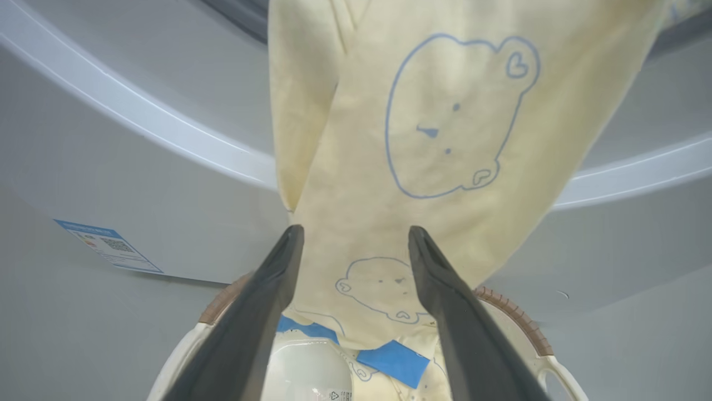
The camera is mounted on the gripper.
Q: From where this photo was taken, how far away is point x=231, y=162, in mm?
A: 153 mm.
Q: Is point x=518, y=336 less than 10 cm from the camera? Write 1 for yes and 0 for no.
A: 0
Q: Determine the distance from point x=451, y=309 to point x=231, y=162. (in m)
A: 0.135 m.
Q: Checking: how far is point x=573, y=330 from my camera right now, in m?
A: 0.368 m.
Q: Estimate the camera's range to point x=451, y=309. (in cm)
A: 7.0 cm.
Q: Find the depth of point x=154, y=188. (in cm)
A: 16.3 cm.
